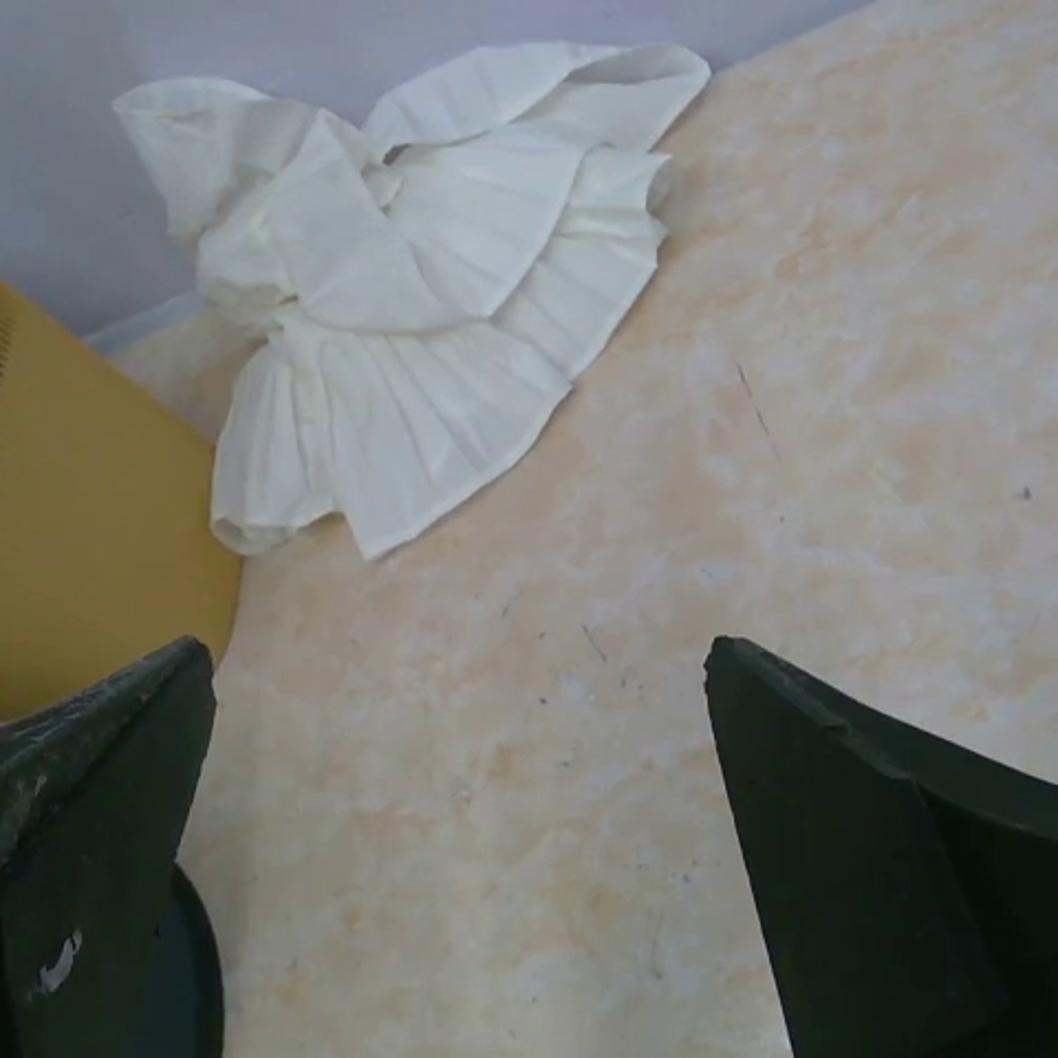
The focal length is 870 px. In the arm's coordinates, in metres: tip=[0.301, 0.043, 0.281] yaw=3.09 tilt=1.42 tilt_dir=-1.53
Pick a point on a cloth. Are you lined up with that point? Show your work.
Cloth: at (435, 263)
Going straight down, the gripper lands at: (784, 870)
Error right in the image ≈ -0.133 m
Error up in the image ≈ 0.347 m
Image right, in the arm's axes = (cos(yaw), sin(yaw)) = (cos(3.09), sin(3.09)) = (-0.999, 0.052)
Image up, in the arm's axes = (-sin(yaw), cos(yaw)) = (-0.052, -0.999)
Move = error right × image right + error up × image up = -0.133 × (-0.999, 0.052) + 0.347 × (-0.052, -0.999) = (0.115, -0.354) m
Target = tip + move = (0.301, 0.043) + (0.115, -0.354) = (0.416, -0.311) m
Distance to move = √(0.115² + (-0.354)²) = 0.372 m
Lined up (within 0.02 m)? 0.372 ≥ 0.02, so no
